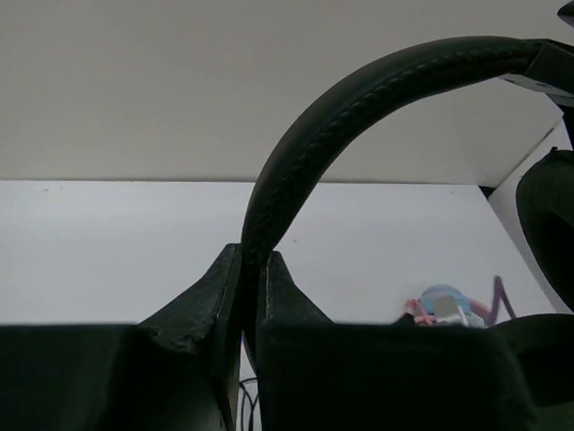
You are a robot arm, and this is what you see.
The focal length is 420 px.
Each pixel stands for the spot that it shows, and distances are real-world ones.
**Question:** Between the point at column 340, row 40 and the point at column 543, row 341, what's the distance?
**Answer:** approximately 21.5 in

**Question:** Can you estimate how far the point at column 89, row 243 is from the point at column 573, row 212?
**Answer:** approximately 27.0 in

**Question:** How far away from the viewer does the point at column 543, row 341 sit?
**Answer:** approximately 6.9 in

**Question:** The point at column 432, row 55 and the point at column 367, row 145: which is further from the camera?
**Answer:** the point at column 367, row 145

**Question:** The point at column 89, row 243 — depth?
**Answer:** approximately 26.8 in

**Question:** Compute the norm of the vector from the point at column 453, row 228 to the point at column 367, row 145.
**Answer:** approximately 11.3 in

